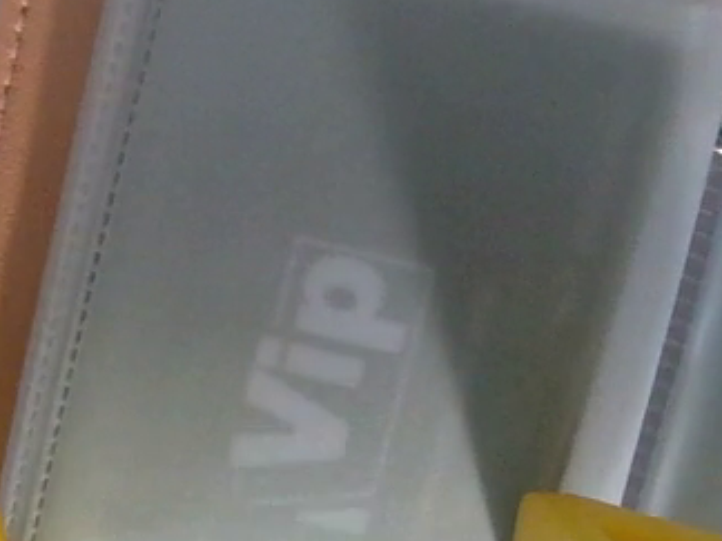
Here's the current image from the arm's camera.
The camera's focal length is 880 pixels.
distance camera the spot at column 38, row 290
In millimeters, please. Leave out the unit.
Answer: 94
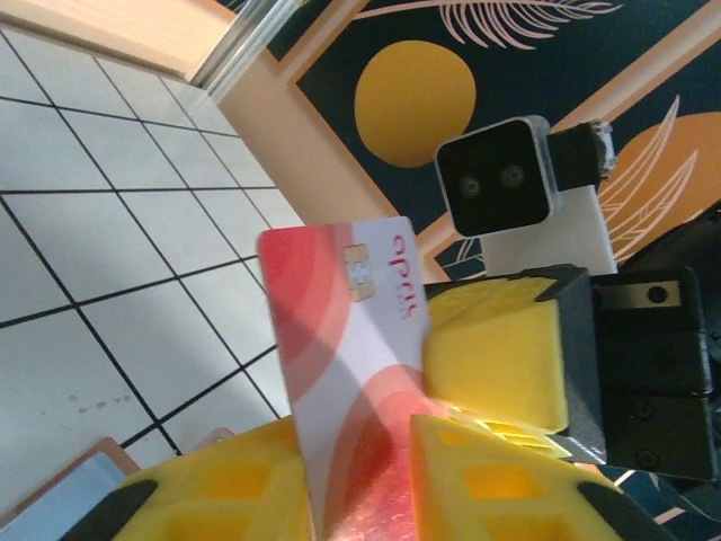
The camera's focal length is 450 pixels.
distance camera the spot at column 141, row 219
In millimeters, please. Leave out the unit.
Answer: 409
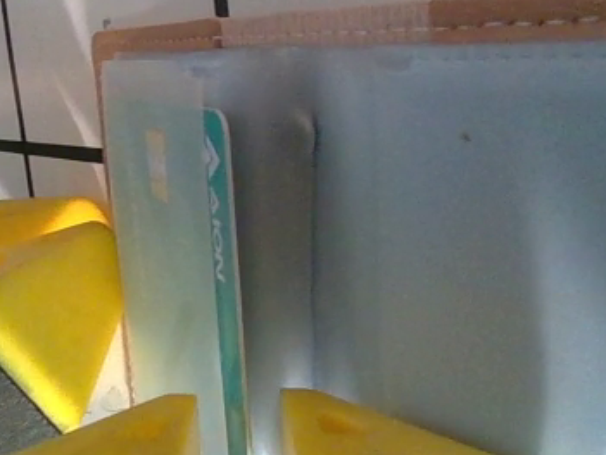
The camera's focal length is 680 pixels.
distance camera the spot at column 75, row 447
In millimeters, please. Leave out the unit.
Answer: 74
